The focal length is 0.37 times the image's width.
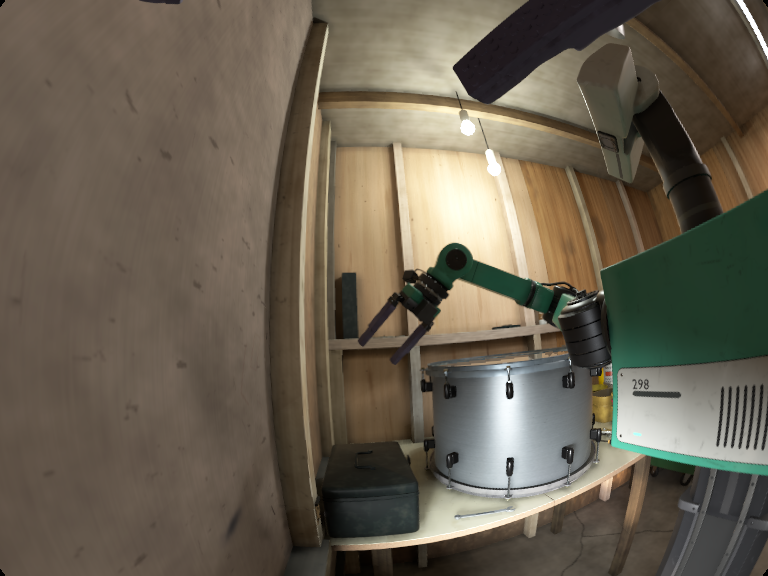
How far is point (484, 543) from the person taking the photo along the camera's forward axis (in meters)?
1.056

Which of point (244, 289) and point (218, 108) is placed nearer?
point (218, 108)

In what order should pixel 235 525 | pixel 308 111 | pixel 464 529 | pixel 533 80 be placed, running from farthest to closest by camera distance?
pixel 533 80, pixel 308 111, pixel 464 529, pixel 235 525

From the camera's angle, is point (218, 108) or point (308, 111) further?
point (308, 111)

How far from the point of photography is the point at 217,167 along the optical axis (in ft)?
0.877

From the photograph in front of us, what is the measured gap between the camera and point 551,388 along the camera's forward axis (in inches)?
23.20

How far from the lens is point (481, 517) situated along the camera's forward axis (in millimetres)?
482

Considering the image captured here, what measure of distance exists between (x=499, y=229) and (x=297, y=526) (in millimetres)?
1539

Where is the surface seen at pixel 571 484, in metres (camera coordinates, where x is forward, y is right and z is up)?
(0.514, 0.494, -0.517)

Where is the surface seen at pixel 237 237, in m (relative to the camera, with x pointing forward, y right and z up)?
(0.342, -0.194, 0.067)

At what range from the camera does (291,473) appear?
0.421 m

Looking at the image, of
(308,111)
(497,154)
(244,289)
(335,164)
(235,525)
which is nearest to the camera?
(235,525)

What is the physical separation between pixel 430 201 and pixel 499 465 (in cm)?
125.5

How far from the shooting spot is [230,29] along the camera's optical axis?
21.3 cm

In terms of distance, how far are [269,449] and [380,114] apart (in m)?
1.434

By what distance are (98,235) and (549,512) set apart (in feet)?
6.669

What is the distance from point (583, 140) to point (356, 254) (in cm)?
147.3

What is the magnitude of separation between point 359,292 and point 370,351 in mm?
273

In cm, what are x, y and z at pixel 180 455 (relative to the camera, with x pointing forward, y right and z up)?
(16.7, -16.9, -13.9)

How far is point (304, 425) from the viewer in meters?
0.446

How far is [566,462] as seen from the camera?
545 millimetres

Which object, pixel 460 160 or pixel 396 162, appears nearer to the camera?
pixel 396 162

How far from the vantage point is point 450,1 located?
636 mm
